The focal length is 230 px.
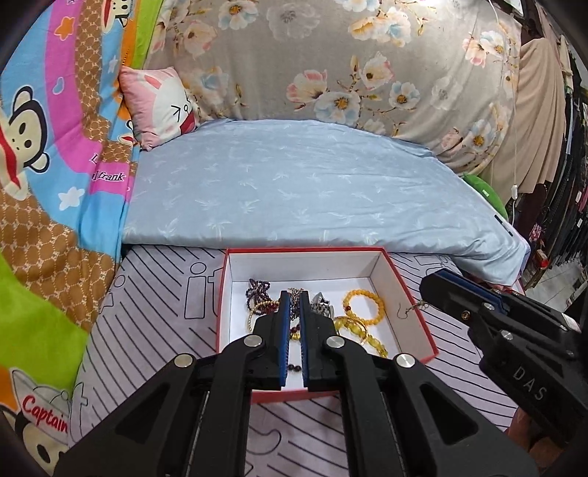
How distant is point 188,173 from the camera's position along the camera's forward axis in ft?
1.64

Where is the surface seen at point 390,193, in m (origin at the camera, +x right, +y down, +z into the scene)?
(0.254, -0.119, 0.553)

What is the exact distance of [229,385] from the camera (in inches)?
2.17

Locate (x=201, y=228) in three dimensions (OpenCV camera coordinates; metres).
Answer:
(-0.153, -0.016, 0.350)

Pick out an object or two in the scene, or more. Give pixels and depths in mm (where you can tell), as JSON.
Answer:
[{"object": "bright monkey-print blanket", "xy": [47, 165]}, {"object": "yellow bead bracelet", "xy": [363, 306]}, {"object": "pink cartoon pillow", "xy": [161, 106], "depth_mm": 606}, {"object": "red box", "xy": [429, 343], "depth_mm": 202}, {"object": "hook earring", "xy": [408, 310], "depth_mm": 252}, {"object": "floral grey cover", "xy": [349, 62], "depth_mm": 741}]

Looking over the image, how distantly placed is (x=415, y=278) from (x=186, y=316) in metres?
0.37

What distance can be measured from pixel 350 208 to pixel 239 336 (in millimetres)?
328

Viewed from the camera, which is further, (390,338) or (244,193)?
(244,193)

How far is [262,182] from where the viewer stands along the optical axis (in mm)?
497

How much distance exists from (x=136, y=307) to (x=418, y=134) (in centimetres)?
128.5

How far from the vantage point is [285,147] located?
28.52 inches

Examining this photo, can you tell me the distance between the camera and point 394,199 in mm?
528

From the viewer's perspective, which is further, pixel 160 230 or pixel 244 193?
pixel 244 193

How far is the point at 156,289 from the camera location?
0.935 ft

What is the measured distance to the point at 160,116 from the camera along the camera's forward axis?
2.021 ft

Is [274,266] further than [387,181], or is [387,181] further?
[387,181]

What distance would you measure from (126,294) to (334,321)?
30.9 centimetres

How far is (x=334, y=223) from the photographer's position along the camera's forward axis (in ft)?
1.33
